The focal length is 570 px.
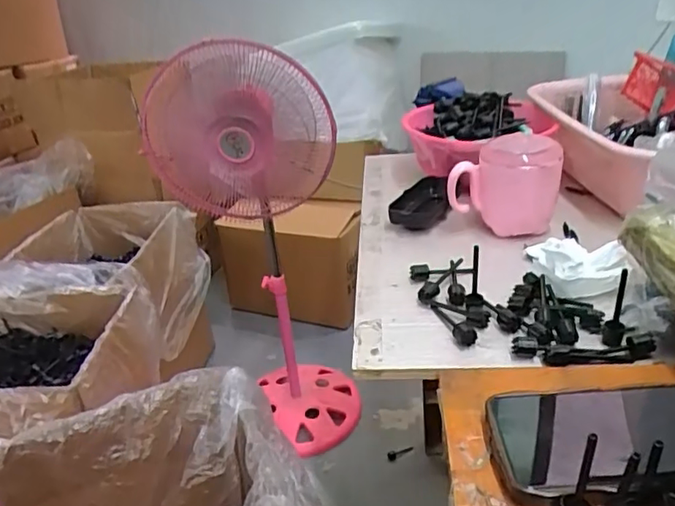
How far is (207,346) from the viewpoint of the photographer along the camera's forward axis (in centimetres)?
180.1

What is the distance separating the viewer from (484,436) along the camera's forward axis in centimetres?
35.3

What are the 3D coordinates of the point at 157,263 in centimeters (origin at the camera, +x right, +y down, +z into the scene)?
(-45.0, 2.6, 141.4)

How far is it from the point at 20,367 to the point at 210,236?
819 mm

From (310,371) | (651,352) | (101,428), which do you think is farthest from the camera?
(310,371)

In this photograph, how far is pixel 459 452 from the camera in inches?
13.70

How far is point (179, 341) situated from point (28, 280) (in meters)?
0.384

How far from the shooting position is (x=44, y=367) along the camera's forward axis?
1.036 metres

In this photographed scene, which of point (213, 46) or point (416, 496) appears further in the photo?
point (416, 496)

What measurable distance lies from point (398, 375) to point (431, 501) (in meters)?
0.835

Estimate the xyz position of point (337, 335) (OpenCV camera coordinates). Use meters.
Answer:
(0.001, 0.242, 1.668)

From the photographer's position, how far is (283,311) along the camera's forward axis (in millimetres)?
1241

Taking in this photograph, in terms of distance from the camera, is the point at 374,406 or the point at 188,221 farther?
the point at 188,221

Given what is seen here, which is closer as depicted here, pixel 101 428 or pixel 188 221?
pixel 101 428

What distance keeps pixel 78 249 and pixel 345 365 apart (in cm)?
79.7

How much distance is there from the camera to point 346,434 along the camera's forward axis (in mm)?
1305

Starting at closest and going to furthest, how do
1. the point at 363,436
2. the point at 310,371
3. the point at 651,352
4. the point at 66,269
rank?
the point at 651,352 < the point at 66,269 < the point at 363,436 < the point at 310,371

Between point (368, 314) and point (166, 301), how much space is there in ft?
3.366

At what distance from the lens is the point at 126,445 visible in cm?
79.1

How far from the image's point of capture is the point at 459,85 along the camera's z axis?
0.879 metres

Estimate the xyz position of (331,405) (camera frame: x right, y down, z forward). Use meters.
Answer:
(-0.015, 0.369, 1.370)

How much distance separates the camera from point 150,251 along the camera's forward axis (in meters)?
1.382

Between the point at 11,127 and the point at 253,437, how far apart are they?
1.850 metres
